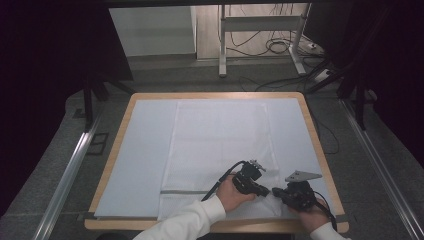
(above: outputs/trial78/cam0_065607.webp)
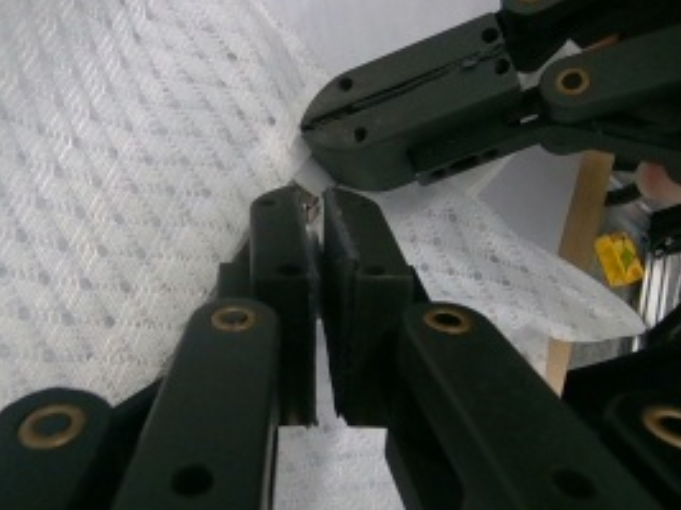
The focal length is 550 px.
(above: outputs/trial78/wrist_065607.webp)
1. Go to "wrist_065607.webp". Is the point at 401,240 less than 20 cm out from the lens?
yes
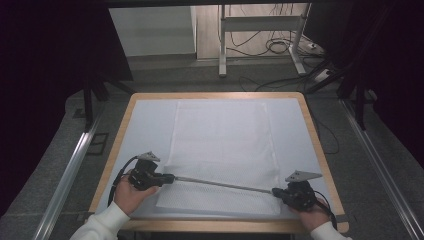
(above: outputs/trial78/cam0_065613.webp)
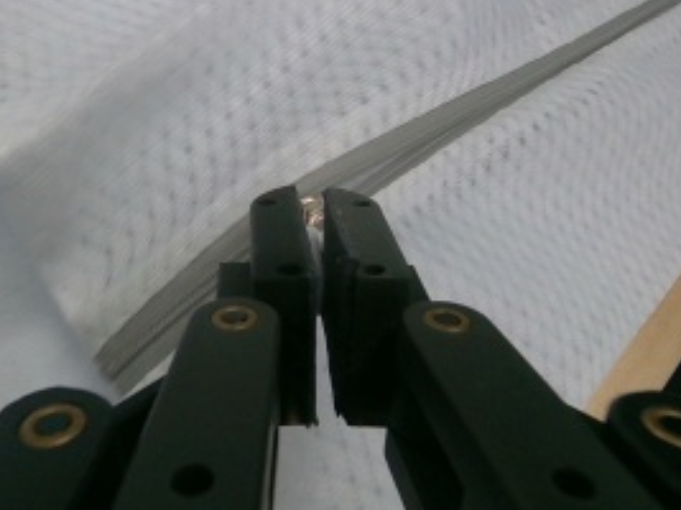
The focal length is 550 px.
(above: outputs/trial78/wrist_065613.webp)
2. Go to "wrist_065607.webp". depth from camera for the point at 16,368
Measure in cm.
8.7 cm
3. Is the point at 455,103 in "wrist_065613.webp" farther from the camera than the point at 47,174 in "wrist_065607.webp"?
yes
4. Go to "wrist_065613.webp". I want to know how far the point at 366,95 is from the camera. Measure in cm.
18.3 cm
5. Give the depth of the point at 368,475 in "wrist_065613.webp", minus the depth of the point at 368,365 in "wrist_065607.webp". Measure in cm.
4.3 cm
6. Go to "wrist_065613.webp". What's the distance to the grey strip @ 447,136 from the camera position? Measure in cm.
19.3 cm
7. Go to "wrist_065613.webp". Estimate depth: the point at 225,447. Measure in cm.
5.4 cm
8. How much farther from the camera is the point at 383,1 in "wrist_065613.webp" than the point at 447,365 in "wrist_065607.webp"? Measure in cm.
13.5 cm
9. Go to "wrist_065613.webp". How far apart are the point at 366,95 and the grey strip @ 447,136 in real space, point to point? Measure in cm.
3.2 cm
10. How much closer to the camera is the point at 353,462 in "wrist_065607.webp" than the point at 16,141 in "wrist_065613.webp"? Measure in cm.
2.1 cm
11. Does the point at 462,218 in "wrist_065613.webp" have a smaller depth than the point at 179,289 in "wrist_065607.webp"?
no
